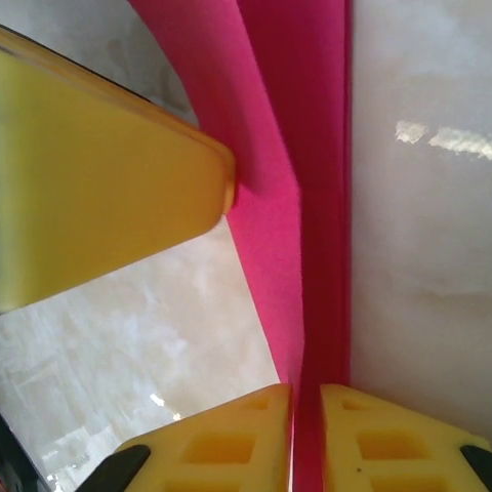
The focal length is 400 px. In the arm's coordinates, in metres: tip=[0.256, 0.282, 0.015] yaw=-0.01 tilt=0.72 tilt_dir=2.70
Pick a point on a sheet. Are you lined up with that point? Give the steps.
Sheet: at (320, 154)
Going straight down, the gripper lands at: (307, 402)
Gap right in the image ≈ 0.003 m
Gap up in the image ≈ 0.056 m
Image right, in the arm's axes = (cos(yaw), sin(yaw)) = (cos(-0.01), sin(-0.01)) = (1.000, -0.010)
Image up, in the arm's axes = (-sin(yaw), cos(yaw)) = (0.010, 1.000)
Move = gap right × image right + gap up × image up = 0.003 × (1.000, -0.010) + 0.056 × (0.010, 1.000) = (0.004, 0.056) m
Goal = tip + move = (0.256, 0.282) + (0.004, 0.056) = (0.260, 0.338) m
Distance to move = √(0.004² + 0.056²) = 0.056 m
Lined up (within 0.02 m)? 0.056 ≥ 0.02, so no
